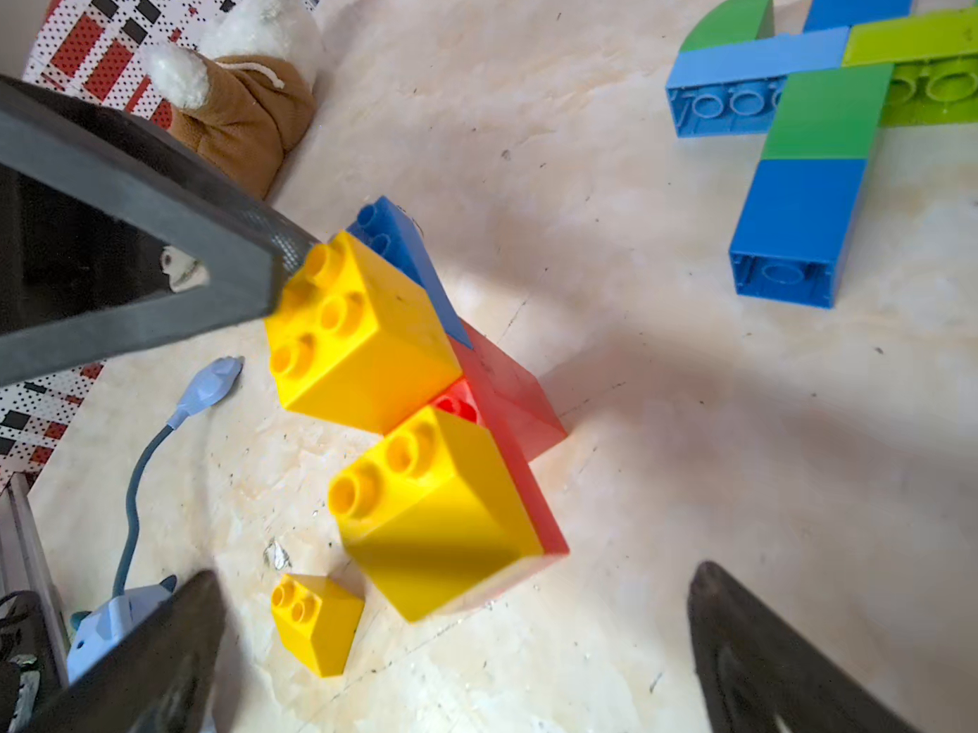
1. What is the distance that the fingertips are from the yellow square brick at x=362, y=355?
a. 0.088 metres
b. 0.050 metres
b.
2. What is the distance that the fingertips are from the blue brick at x=789, y=244?
a. 0.441 metres
b. 0.748 metres
c. 0.154 metres
d. 0.260 metres
c.
